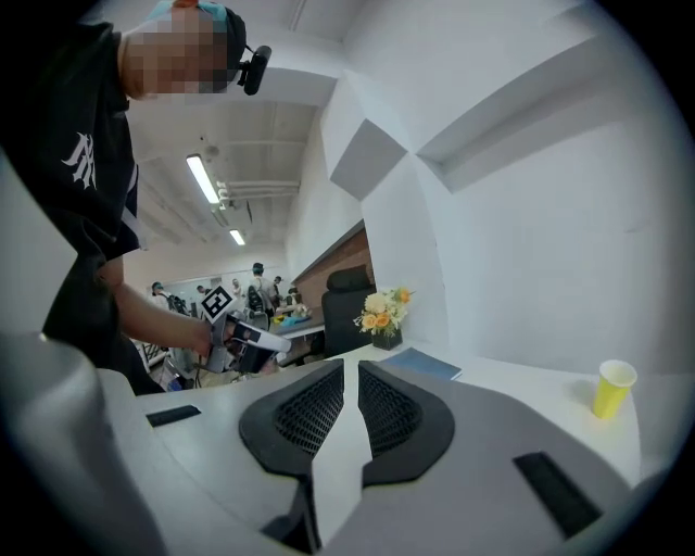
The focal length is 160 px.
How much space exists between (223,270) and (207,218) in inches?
71.35

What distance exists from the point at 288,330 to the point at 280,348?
3.820 feet

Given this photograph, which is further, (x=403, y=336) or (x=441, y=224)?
(x=403, y=336)

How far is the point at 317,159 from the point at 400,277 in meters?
1.68

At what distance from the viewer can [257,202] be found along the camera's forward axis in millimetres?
3119

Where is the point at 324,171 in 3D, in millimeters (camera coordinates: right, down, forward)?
(-240, -1068, 1428)

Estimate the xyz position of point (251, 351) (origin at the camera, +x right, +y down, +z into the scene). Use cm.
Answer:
(-17.7, 13.1, 25.9)

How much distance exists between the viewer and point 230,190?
198.1 cm

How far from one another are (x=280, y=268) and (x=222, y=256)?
6.647 feet

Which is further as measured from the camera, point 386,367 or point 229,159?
point 229,159

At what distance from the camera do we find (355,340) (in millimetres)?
1036

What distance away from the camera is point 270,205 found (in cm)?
336.1

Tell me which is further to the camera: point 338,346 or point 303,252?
point 303,252

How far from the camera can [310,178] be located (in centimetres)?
186.6

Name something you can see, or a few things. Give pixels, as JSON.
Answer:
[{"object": "cup", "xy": [613, 388]}]

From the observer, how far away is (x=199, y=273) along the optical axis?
13.870 ft

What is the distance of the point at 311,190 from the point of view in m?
1.88

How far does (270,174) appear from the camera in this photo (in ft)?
7.70
